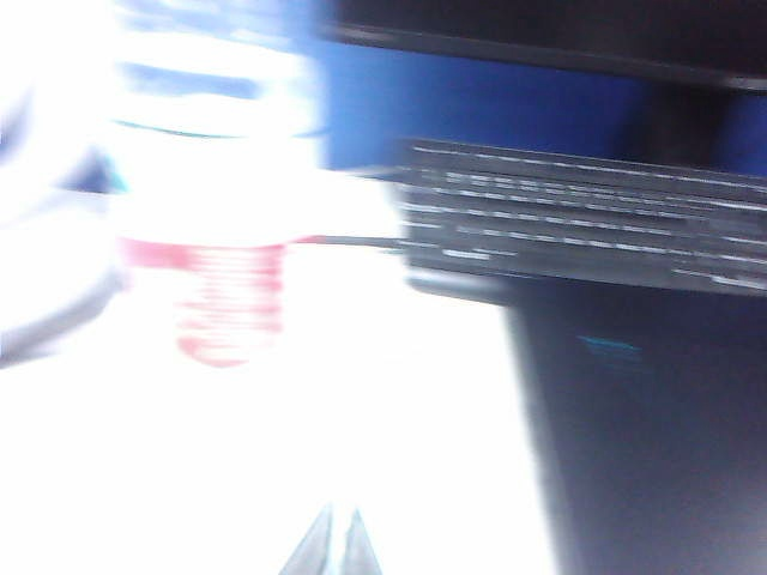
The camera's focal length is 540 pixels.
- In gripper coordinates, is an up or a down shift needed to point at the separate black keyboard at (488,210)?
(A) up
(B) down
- B
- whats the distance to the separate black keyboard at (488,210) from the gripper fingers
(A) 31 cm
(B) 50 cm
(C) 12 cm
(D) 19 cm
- A
